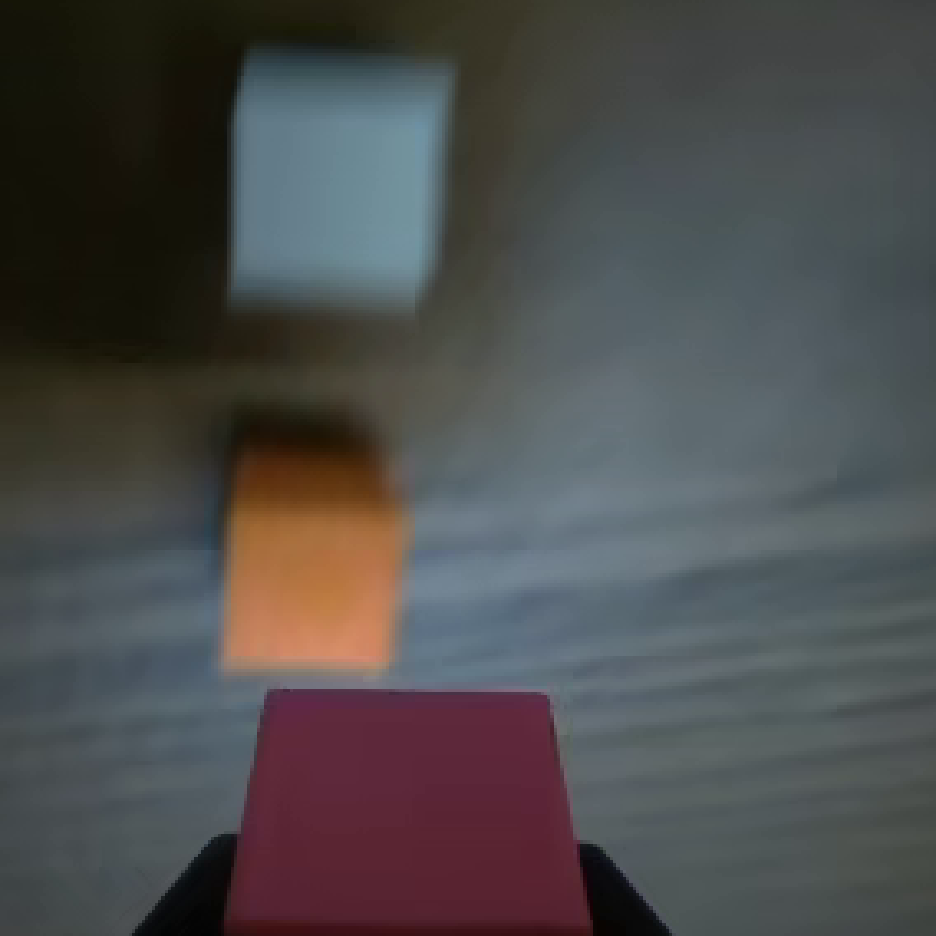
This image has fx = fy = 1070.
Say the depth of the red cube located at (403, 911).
0.078 m
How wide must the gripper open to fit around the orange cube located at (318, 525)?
0.026 m
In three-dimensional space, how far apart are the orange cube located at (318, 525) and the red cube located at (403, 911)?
0.089 m
